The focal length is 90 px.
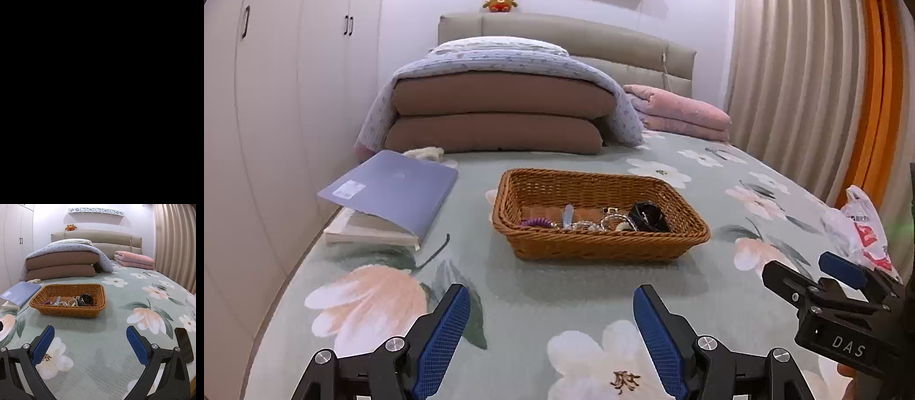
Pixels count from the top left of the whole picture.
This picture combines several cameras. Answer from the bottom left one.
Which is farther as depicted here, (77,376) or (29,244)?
(29,244)

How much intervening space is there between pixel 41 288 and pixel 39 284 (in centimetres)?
3.2

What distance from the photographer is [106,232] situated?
145.1 cm

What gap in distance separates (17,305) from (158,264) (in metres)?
2.544

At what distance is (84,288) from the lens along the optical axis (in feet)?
1.413

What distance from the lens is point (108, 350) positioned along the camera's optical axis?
226 mm

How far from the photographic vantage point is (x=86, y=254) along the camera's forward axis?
67.3cm

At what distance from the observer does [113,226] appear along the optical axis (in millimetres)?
1509

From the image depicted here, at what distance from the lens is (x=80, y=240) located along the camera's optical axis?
108.5cm

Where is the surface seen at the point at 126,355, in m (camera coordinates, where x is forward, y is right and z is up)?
(0.211, 0.079, -0.143)

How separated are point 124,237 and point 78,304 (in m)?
1.885

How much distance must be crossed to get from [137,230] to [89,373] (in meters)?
2.517

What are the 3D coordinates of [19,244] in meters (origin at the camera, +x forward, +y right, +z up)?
(0.972, -1.373, 1.041)

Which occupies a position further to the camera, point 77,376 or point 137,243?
point 137,243

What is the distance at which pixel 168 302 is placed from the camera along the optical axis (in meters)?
0.455

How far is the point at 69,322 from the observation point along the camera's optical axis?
1.006 feet

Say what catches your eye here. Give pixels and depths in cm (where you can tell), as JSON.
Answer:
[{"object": "book", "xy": [19, 292], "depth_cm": 39.4}, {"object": "dark phone", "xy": [183, 344]}, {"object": "brown wicker basket", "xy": [100, 292], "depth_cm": 38.0}, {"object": "purple coil hair tie", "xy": [46, 303]}, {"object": "pink blanket", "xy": [134, 260], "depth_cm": 121.9}]

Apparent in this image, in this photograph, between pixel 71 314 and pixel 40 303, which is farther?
pixel 40 303
